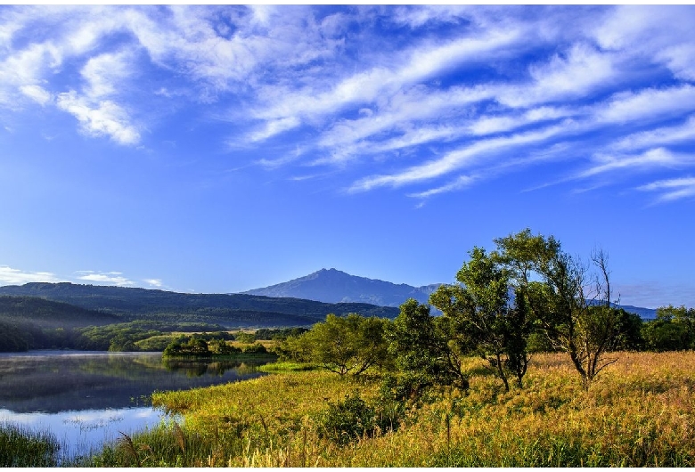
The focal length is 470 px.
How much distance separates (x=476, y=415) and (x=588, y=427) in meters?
8.43

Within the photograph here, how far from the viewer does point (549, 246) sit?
24344 millimetres

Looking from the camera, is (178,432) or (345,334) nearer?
(178,432)

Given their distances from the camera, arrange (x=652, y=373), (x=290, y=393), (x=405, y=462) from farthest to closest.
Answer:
(x=290, y=393) > (x=652, y=373) > (x=405, y=462)

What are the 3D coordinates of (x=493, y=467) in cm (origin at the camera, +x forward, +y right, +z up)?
(1002, 312, -495)

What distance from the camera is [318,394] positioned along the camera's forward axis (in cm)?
3706

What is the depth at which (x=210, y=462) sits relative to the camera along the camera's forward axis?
28.0 ft

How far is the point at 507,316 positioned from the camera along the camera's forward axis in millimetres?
24906

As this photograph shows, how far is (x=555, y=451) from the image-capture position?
1095 cm

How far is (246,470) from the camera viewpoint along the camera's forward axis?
799cm

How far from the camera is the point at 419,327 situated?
1102 inches

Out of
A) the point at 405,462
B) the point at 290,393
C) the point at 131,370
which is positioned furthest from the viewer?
the point at 131,370

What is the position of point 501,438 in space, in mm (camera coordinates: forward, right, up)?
(11641, 3825, -5044)

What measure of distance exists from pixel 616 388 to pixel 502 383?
7.33 m

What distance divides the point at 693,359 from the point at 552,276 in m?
18.1

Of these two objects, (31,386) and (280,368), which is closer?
(31,386)

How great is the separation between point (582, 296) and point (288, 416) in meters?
16.9

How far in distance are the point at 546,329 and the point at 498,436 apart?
1493 centimetres

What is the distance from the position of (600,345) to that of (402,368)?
1071 cm

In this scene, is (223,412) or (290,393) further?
(290,393)

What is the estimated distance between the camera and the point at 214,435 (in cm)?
2223

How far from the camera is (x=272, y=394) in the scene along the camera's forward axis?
38.0m

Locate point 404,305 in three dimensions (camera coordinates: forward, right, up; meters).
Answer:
(28.95, 3.56, -4.27)
